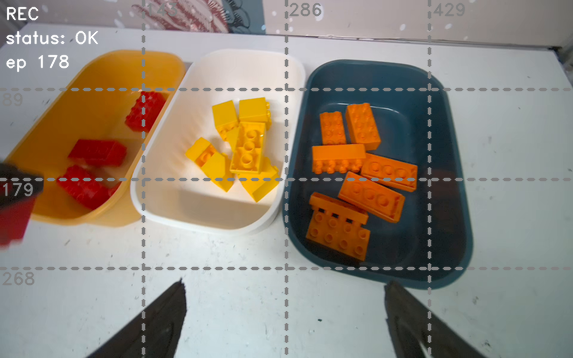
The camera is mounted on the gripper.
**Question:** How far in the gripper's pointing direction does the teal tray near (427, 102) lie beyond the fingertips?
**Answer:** Roughly 203 mm

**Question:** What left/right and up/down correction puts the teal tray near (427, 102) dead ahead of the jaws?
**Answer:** 177 mm to the right, 54 mm up

